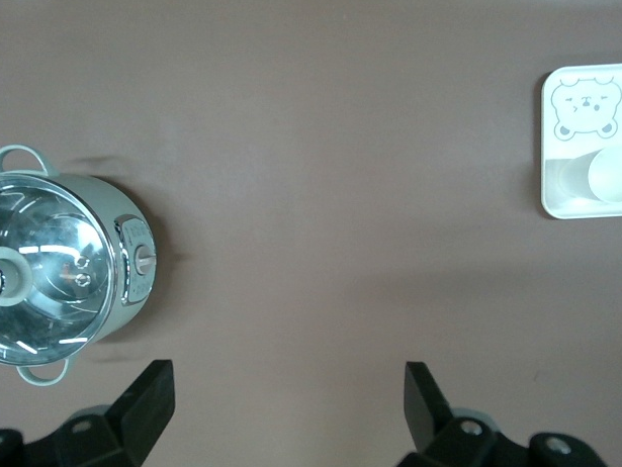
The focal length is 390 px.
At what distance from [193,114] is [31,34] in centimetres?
26.7

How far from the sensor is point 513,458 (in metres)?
0.10

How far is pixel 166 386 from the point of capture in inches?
5.76

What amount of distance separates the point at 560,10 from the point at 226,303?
0.66 m

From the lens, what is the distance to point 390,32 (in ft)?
1.88

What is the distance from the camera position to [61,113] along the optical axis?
59.5 cm

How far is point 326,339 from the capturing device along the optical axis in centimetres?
61.9

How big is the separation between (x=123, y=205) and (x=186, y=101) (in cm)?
18.1

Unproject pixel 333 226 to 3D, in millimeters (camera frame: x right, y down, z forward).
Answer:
(34, -10, 602)

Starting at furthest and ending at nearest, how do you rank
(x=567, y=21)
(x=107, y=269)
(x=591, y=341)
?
(x=591, y=341)
(x=567, y=21)
(x=107, y=269)

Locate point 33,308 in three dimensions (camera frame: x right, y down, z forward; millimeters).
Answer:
(-371, 101, 522)

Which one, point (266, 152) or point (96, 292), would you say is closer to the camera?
point (96, 292)

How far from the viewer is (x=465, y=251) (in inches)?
23.64

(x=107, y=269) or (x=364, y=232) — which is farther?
(x=364, y=232)

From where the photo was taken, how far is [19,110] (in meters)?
0.60

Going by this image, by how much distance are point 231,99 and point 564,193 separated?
0.52m

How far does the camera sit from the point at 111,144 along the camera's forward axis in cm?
59.8

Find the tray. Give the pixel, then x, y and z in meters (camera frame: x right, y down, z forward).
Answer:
(619,129), at (0.459, -0.154, 0.575)
